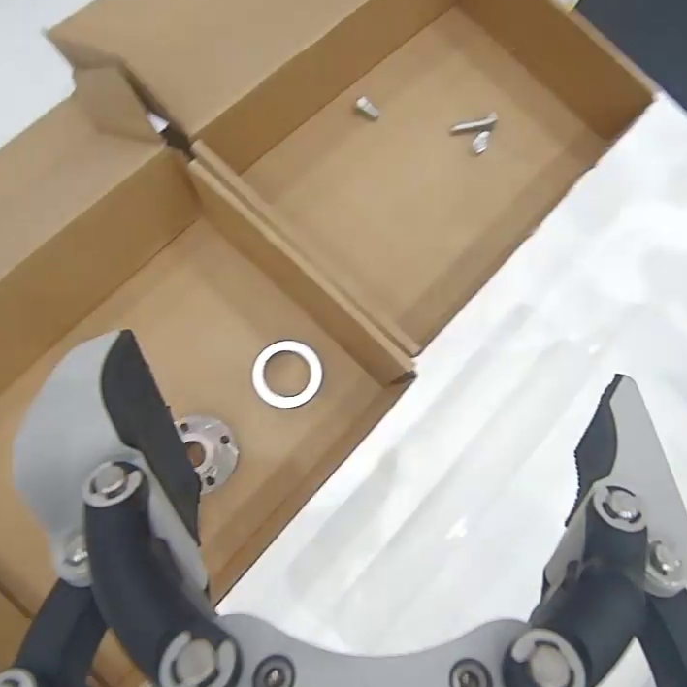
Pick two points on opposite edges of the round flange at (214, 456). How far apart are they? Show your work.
Physical span ≈ 5.2 cm
Opposite edges: (198, 415), (224, 482)
Apparent span = √((224 - 198)² + (482 - 415)²) = 72 px
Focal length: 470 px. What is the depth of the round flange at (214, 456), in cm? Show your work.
Depth = focal length · physical span / apparent span = 470 · 5.2 / 72 = 33.9 cm
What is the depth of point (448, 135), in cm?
41.6
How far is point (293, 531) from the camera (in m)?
0.335
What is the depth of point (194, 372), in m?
0.346
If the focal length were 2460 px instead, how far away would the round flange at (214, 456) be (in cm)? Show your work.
Depth = focal length · physical span / apparent span = 2460 · 5.2 / 72 = 177.7 cm
